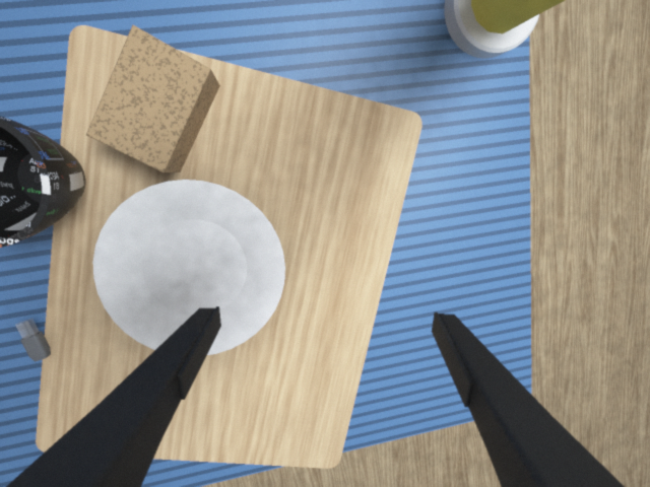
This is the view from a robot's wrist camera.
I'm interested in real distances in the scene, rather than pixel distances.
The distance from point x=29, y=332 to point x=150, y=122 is 9.3 inches.
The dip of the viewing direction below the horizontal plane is 75 deg.
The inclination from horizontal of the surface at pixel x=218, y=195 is 17 deg.
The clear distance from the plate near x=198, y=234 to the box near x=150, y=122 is 0.3 inches.
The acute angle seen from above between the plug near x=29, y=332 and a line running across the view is 75 deg.
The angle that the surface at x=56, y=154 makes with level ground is 82 deg.
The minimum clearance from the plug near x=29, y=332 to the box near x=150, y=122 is 7.4 inches.
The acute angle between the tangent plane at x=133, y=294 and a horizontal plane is 22 deg.
